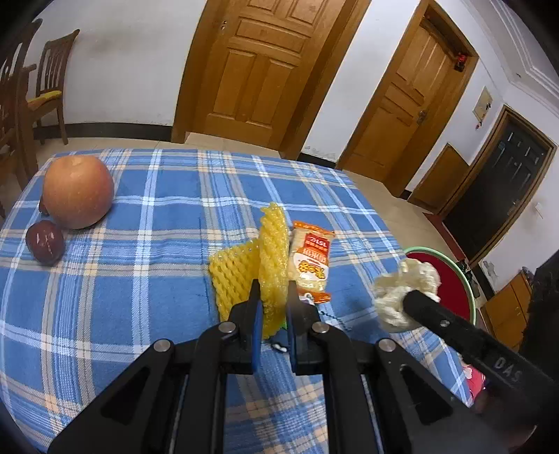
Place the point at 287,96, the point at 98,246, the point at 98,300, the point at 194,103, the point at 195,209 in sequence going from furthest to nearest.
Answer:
the point at 287,96, the point at 194,103, the point at 195,209, the point at 98,246, the point at 98,300

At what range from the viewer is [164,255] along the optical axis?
161 millimetres

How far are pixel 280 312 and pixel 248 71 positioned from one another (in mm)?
1696

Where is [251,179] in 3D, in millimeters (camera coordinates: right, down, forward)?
(-35, -68, 279)

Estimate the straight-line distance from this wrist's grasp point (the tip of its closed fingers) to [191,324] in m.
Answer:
0.07

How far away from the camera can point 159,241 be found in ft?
0.55

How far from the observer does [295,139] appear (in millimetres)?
1536

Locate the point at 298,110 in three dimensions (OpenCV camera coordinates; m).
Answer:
(0.170, -0.940, 1.489)

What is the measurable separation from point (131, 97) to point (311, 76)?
1322mm

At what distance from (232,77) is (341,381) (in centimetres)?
174.5

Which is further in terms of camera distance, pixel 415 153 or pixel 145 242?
pixel 415 153

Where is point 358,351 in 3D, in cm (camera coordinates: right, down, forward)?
(3.1, 4.5, 6.8)

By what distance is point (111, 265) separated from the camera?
0.440 ft

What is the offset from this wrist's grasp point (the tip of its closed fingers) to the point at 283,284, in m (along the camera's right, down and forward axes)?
(0.003, -0.008, -0.024)

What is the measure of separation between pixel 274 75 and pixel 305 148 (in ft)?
2.12

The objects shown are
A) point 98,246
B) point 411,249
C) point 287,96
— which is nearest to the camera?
point 98,246

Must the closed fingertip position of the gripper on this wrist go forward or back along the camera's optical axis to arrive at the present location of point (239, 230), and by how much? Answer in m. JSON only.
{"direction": "forward", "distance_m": 0.079}

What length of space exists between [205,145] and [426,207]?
2.72 m

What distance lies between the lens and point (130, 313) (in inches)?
4.66

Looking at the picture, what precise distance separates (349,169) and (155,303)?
7.289ft

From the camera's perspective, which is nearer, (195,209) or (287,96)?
(195,209)

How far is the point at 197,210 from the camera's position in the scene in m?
0.21

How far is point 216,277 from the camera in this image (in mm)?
153

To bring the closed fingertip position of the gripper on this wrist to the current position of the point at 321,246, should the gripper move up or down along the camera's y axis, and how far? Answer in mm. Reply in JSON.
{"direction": "up", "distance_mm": 20}

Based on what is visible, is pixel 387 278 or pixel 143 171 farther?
pixel 143 171

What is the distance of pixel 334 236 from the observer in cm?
24.0

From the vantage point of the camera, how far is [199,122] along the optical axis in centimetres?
148.9
